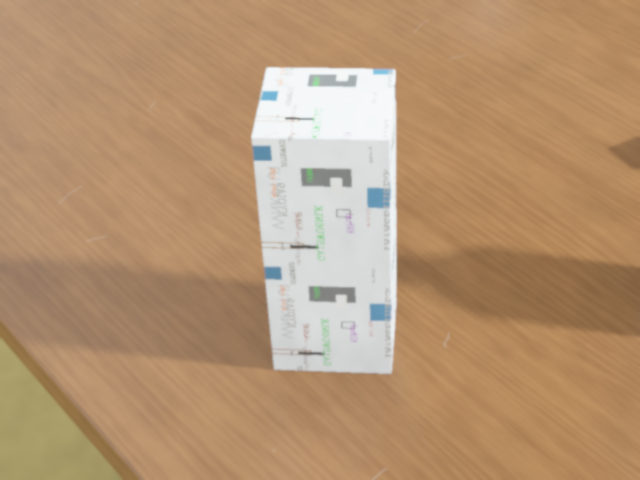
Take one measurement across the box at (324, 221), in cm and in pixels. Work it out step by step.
Actual size ~ 8.1 cm
Endpoints: (260, 221), (395, 221)
Size in pixels = 395 - 260 = 135 px
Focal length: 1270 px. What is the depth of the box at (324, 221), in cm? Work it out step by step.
Distance = focal length * actual size / size in pixels = 1270 * 8.1 / 135 = 76.2 cm
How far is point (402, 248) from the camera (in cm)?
91.5
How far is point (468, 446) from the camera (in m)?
0.776
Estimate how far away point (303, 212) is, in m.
0.739
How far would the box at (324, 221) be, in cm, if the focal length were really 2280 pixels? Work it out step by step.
Distance = focal length * actual size / size in pixels = 2280 * 8.1 / 135 = 136.8 cm
